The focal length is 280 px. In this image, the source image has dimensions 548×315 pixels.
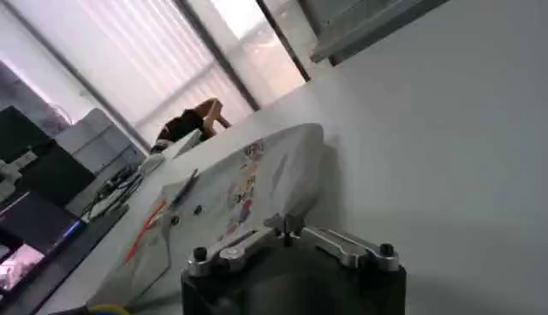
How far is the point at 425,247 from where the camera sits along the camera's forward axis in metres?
0.166

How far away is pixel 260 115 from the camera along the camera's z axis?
62.1 cm

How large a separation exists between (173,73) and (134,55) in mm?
325

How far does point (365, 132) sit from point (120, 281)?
366 mm

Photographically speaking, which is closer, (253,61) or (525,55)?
(525,55)

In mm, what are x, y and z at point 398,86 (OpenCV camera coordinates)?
(146, -91, 339)

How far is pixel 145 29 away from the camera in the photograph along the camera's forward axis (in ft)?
6.328

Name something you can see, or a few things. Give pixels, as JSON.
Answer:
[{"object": "shirt", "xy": [232, 189]}]

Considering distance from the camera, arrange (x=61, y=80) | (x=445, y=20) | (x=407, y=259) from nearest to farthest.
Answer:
(x=407, y=259) < (x=445, y=20) < (x=61, y=80)

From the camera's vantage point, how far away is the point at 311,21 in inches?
54.19

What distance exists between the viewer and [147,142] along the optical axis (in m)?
2.614

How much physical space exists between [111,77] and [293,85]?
4.955 feet

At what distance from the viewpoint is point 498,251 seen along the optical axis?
0.462ft

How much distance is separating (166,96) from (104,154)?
2.090 ft

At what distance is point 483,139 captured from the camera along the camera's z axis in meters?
0.200

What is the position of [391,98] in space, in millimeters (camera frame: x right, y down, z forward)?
(132, -74, 327)

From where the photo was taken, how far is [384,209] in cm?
20.7

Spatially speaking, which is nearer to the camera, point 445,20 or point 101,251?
point 445,20
